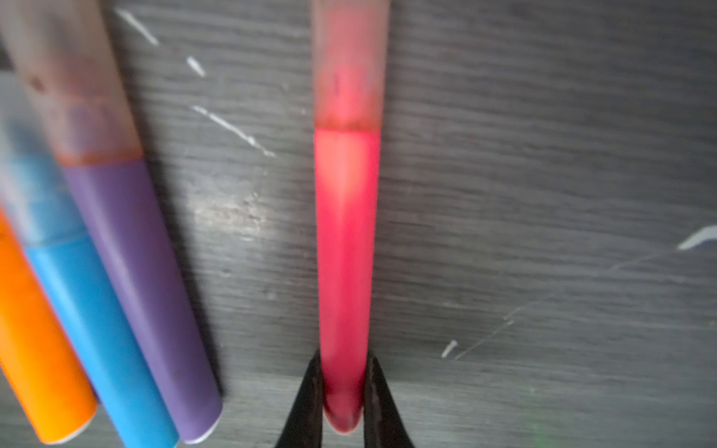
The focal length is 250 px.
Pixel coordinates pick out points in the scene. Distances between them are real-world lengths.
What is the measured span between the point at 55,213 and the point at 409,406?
12.9cm

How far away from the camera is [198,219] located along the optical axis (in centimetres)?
7.3

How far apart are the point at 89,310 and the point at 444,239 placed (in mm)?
104

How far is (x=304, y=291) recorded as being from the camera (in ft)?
0.27

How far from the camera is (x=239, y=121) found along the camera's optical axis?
0.203 ft

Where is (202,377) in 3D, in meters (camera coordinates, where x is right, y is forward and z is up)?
(-0.049, 0.087, -0.049)

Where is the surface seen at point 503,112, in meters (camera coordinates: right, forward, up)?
(0.039, 0.061, 0.026)

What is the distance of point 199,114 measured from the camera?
62 millimetres

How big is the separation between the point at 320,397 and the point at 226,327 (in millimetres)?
40

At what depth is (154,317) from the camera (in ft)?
0.24

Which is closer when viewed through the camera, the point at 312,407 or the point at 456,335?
the point at 312,407

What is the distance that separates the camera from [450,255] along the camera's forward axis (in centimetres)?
7.6

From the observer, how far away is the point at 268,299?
8.4 centimetres

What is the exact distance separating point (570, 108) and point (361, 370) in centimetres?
8.7

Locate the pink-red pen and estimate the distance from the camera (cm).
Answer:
(345, 252), 6.2 cm

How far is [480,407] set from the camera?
0.341 ft

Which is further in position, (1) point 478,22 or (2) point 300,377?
(2) point 300,377

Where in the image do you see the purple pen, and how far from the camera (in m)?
(143, 290), 0.068 m

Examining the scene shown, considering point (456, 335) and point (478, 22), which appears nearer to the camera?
point (478, 22)
